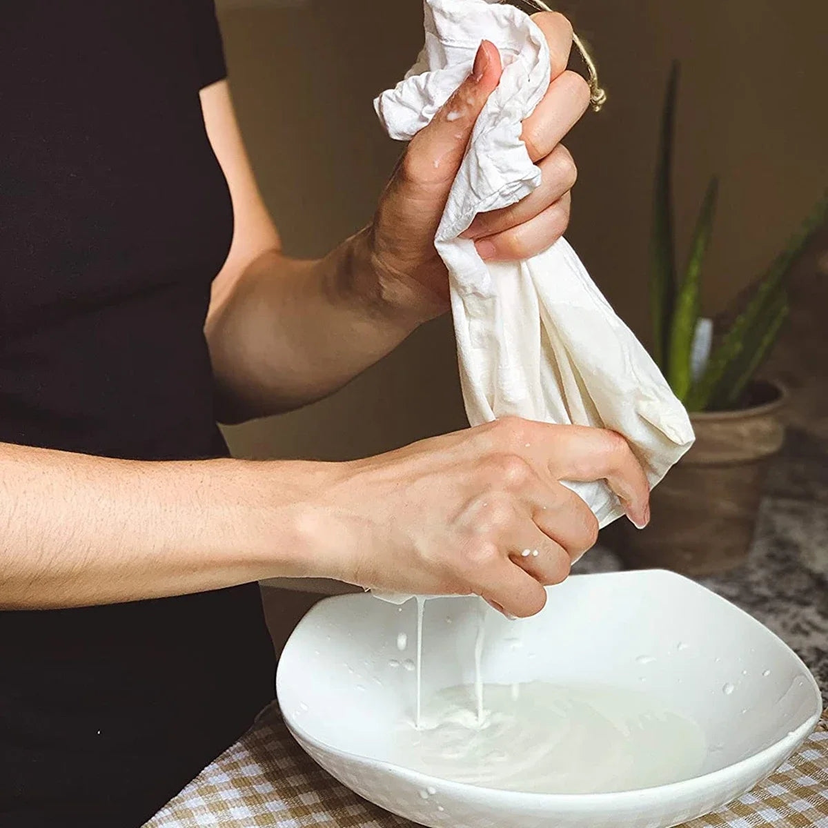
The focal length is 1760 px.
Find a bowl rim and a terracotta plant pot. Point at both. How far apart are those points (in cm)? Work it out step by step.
Bowl rim: at (597, 796), depth ~ 82.7 cm
Terracotta plant pot: at (711, 492), depth ~ 138.0 cm
Offset across the image ~ 18.9 cm
Depth offset = 138.0 - 82.7 = 55.3 cm
Total distance = sqrt(offset across the image**2 + depth offset**2) = sqrt(18.9**2 + 55.3**2) = 58.4 cm
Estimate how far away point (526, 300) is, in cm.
96.6
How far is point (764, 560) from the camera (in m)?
1.40
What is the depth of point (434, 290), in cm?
106.8
